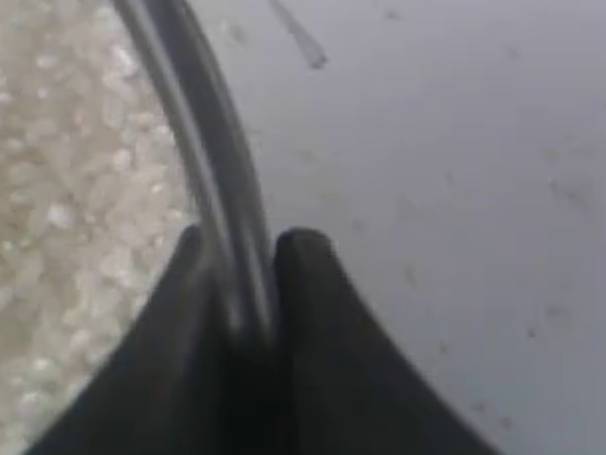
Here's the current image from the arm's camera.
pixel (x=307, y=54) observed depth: 23.6 centimeters
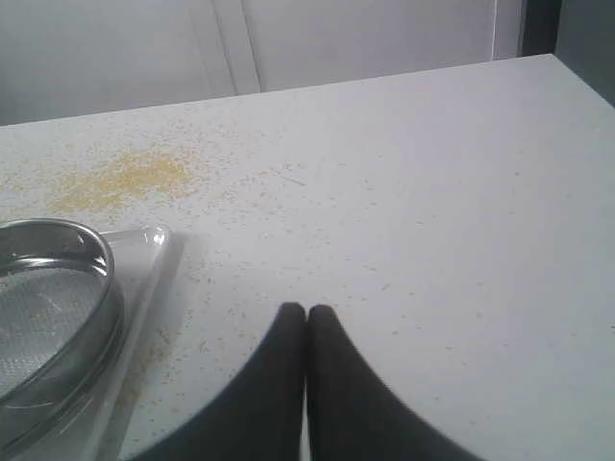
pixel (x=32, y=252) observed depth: 41.7 centimeters
